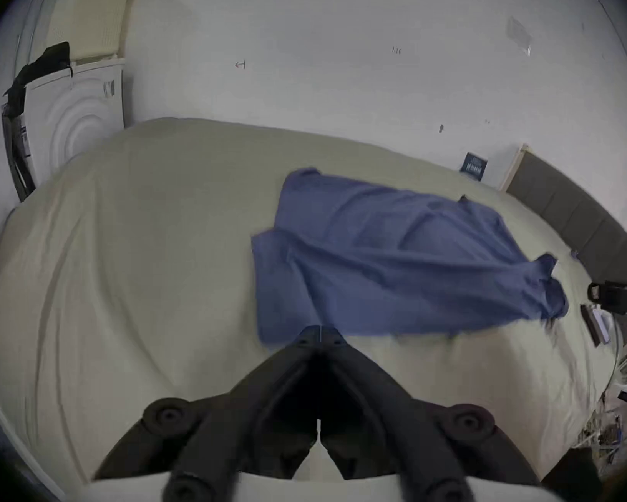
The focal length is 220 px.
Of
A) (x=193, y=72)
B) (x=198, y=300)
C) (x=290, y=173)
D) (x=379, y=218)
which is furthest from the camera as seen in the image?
(x=193, y=72)

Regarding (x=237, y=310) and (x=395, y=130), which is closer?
(x=237, y=310)

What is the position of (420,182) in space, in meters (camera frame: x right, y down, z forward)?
(0.329, -0.206, 0.592)

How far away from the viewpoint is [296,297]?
227 millimetres

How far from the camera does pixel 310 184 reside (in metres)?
0.40

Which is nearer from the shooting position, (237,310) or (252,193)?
(237,310)

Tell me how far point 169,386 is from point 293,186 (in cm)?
35.6

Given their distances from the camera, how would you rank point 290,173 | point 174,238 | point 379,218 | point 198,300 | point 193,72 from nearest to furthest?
1. point 198,300
2. point 174,238
3. point 379,218
4. point 290,173
5. point 193,72

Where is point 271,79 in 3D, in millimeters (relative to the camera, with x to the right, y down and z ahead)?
(-188, -717, 715)

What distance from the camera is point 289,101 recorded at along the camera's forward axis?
30.91 inches

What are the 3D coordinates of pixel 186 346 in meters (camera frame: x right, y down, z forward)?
(-0.116, 0.088, 0.167)

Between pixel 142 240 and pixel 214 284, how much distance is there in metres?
0.14

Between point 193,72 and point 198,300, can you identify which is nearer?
point 198,300

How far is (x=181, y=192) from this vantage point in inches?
12.99

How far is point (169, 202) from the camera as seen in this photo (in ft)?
1.00

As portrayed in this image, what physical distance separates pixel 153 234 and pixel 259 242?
0.15 m

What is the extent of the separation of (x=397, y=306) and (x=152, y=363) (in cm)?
26.3

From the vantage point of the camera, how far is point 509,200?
0.77 meters

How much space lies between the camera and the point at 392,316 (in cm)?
22.8

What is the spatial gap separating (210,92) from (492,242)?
115.9 cm

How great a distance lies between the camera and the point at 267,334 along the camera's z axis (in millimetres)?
194

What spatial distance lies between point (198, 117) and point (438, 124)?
3.786ft

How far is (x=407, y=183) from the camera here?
0.56 meters
